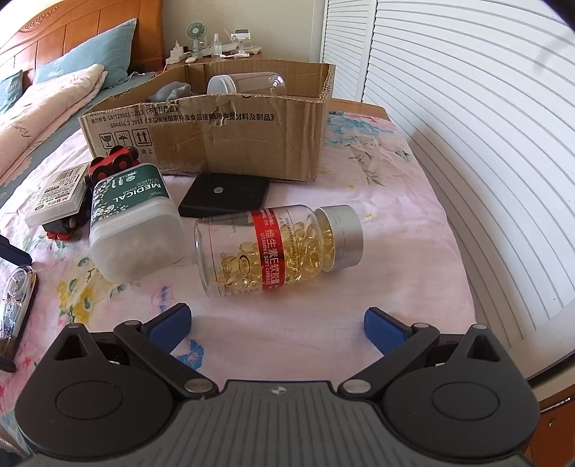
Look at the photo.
camera distance the capsule bottle at (x=280, y=248) minus the spot at (x=81, y=343):
7.1 cm
the capsule bottle at (x=280, y=248) to the spot at (x=81, y=343) dist:
10.2 cm
distance camera to the cardboard box at (x=237, y=144):
20.7 cm
farther one between the spot at (x=176, y=309) and the spot at (x=496, y=242):
The spot at (x=496, y=242)
the spot at (x=493, y=320) depth (from camera):
27.1 cm
